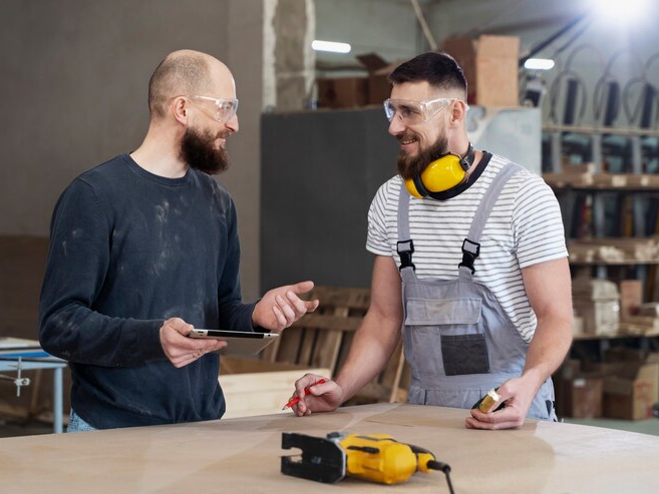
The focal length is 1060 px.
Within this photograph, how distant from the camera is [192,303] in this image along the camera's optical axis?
9.26ft

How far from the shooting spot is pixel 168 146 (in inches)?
113

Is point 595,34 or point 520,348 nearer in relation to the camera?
point 520,348

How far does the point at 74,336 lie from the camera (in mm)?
2547

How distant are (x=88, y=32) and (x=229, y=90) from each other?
642 centimetres

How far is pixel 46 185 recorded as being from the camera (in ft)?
31.6

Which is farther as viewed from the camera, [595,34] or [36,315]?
[595,34]

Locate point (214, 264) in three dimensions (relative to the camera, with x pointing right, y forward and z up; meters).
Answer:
(-0.32, 2.91, -0.05)

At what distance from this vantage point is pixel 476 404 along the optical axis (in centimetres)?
256

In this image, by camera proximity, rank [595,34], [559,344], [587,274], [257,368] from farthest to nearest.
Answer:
[595,34] → [587,274] → [257,368] → [559,344]

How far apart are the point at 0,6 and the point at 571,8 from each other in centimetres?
834

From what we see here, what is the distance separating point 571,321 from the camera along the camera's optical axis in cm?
275

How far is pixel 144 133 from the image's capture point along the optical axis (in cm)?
821

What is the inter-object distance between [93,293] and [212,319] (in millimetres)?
384

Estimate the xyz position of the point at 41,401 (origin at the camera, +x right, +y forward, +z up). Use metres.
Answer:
(-2.16, 7.93, -1.16)

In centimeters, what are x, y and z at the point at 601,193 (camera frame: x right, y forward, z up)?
(234, 916, 46)

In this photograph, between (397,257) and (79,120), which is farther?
(79,120)

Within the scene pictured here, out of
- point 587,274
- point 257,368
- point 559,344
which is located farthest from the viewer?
point 587,274

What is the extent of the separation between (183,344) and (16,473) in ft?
1.65

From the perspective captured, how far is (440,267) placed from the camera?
2956 mm

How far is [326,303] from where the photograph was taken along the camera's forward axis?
673 centimetres

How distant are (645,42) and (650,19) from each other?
30 cm

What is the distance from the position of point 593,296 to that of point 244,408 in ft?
13.2
